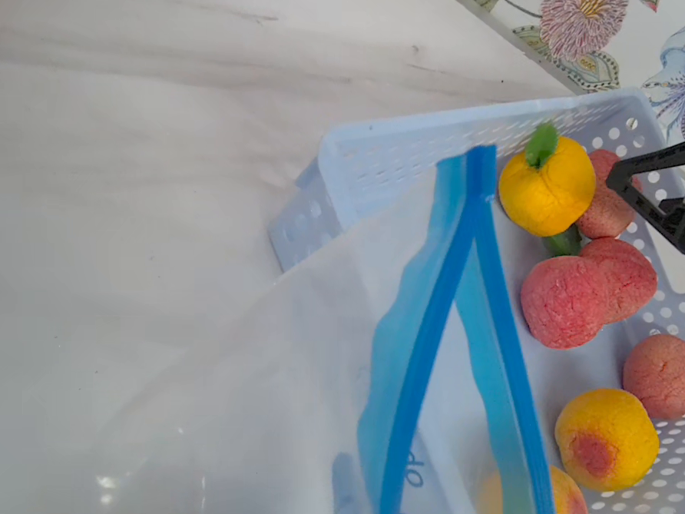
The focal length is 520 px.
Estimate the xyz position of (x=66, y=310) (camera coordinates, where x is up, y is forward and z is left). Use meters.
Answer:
(-0.021, 0.218, 0.110)

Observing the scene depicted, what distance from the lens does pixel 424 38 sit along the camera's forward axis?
401mm

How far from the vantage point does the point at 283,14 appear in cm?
33.1

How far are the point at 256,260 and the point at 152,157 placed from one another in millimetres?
65

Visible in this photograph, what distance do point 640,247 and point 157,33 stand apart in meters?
0.37

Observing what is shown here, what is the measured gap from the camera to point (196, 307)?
246 mm

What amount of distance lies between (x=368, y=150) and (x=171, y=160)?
0.324 feet

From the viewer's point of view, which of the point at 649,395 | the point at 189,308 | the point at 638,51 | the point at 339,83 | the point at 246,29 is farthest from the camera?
the point at 638,51

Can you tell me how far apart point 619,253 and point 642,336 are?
0.332ft

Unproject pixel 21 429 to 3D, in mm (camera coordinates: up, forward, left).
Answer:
(-60, 197, 118)

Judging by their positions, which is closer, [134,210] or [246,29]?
[134,210]

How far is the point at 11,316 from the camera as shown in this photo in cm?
20.8

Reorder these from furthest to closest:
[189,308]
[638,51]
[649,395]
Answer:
[638,51] > [649,395] > [189,308]

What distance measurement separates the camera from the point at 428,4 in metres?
0.42

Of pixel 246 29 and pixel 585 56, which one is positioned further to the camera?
pixel 585 56

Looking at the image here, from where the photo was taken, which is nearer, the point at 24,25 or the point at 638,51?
the point at 24,25

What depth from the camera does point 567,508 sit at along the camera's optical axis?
255 mm

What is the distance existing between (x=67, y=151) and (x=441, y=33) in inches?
11.39

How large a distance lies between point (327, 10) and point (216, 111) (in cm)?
12.0

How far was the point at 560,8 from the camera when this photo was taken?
1.623 feet

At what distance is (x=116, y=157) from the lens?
24.8 centimetres

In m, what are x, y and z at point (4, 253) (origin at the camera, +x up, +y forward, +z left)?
(0.000, 0.213, 0.130)

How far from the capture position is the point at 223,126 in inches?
11.13
